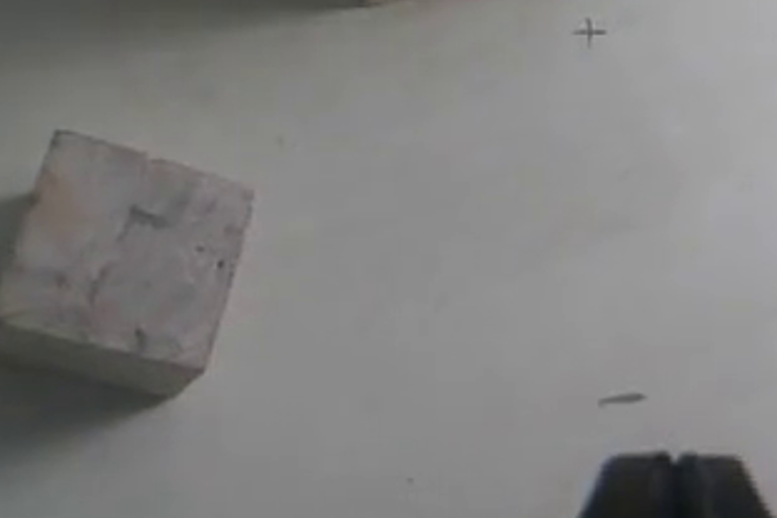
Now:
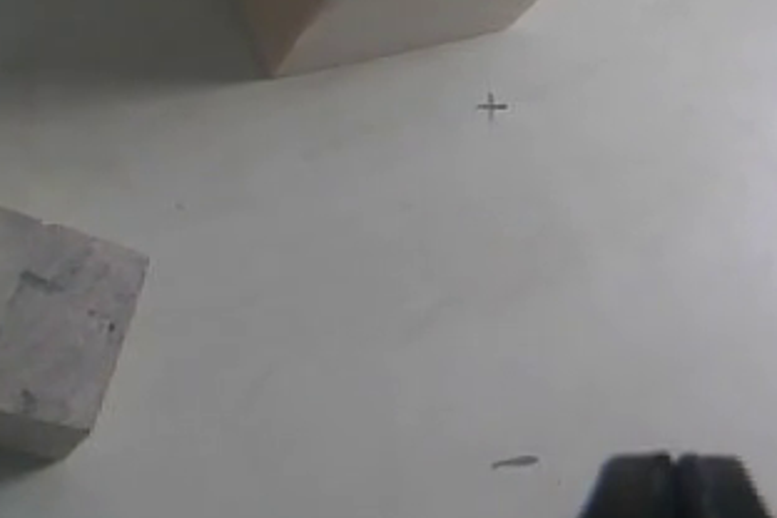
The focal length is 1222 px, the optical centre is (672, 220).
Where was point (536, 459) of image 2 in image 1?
[643, 396]
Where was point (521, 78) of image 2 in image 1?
[619, 3]
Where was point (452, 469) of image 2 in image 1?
[558, 406]
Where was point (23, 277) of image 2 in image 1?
[131, 213]
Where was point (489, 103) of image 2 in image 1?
[587, 28]
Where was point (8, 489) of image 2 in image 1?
[121, 426]
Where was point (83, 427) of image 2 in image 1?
[196, 365]
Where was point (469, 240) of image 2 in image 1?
[569, 172]
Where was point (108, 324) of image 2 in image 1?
[217, 261]
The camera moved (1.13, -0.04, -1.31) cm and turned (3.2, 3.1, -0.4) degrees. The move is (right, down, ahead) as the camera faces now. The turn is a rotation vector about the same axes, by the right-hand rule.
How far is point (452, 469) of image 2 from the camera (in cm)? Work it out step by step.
Same point in image 1: (558, 406)
Lens distortion: small
With the camera's turn undone = (558, 406) rotated by (-3.2, -3.1, 0.4) degrees = (488, 477)
Parallax in x = 488 - 452 = 36 px
Pixels from centre = 488 - 672 = -184 px
Depth = (focal length * move right - pixels from centre * move ahead) / parallax = (1222 * 1.13 - (-184) * (-1.31)) / 36 = (1380.86 - 241.04) / 36 = 1139.82 / 36 = 31.7 cm
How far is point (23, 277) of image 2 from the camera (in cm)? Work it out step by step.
Same point in image 1: (131, 213)
Lens distortion: too large to triangulate
Depth by eye ~ 24.5 cm
